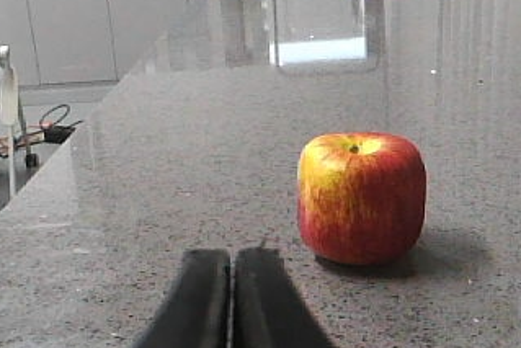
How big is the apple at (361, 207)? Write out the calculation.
True size ≈ 7.1 cm
Opposite edges: (361, 133), (361, 263)
Size in pixels = 263 − 133 = 130 px
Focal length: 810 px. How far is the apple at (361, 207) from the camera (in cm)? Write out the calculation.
Depth = focal length × true size / size in pixels = 810 × 7.1 / 130 = 44.2 cm
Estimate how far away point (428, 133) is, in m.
0.64
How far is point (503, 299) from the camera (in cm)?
38.7
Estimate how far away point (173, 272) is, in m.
0.45
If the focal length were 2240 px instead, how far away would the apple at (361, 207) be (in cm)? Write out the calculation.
Depth = focal length × true size / size in pixels = 2240 × 7.1 / 130 = 122.3 cm
